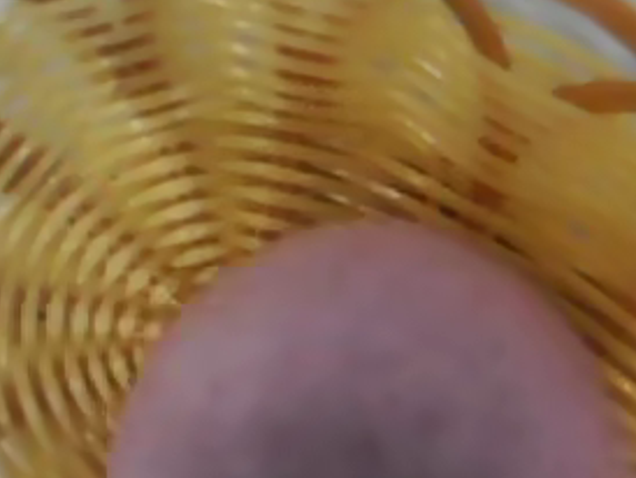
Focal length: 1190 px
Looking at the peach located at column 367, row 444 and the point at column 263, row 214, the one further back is the point at column 263, row 214.
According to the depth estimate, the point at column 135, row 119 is 15.4 centimeters from the camera.
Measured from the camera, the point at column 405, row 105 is 14.8 centimeters away.
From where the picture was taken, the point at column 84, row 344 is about 15.7 centimeters away.
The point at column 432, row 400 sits 12.2 centimeters from the camera.
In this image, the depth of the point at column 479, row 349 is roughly 12.6 centimeters.
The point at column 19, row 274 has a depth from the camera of 15.8 centimeters.
